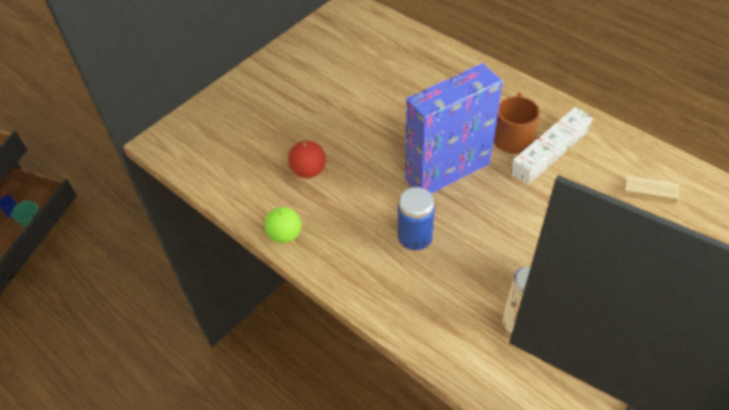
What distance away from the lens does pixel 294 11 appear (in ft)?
5.381

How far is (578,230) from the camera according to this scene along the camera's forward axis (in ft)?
2.508

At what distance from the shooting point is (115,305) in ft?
7.306

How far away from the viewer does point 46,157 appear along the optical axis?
2.667m

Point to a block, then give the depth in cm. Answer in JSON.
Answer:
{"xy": [651, 190], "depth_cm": 128.0}

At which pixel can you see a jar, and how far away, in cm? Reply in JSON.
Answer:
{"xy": [415, 219], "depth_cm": 116.5}

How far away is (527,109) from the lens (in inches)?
54.19

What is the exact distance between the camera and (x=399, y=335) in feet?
3.707

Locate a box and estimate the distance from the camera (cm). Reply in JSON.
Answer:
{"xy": [550, 145], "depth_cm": 133.2}

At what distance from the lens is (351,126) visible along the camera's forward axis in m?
1.443

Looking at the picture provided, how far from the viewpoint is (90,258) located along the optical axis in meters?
2.352
